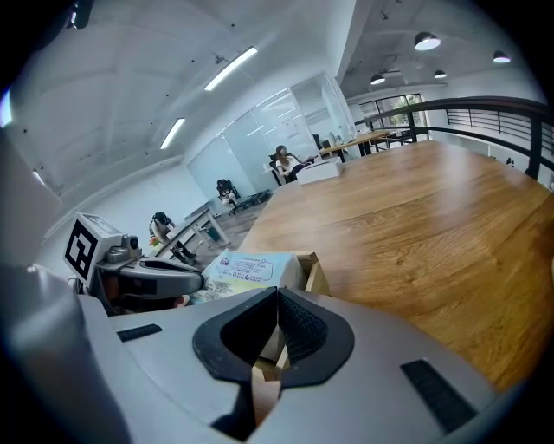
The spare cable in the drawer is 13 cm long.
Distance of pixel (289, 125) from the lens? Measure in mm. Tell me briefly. Close to 2680mm.
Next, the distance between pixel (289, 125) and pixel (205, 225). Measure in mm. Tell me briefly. Best guess: 4137mm.
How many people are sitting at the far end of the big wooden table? One person is sitting there.
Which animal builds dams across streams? Beavers build dams across streams.
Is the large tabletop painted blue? No, it has a brown wood finish.
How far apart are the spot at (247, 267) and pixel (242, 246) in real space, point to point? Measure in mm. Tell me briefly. Around 260mm, point to point.
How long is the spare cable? 13 cm.
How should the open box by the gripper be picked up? Grip its sides gently and keep it level.
